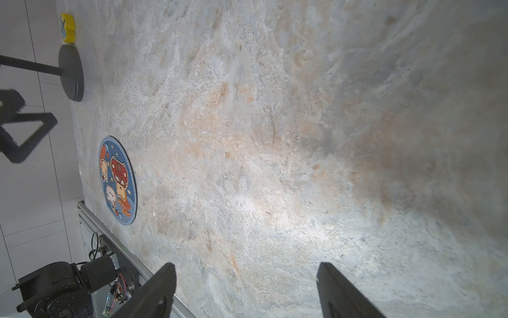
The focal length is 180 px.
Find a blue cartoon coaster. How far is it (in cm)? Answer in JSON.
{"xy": [117, 176], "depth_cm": 38.2}
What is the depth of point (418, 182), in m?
0.11
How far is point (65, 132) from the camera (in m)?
0.56
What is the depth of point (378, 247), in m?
0.13
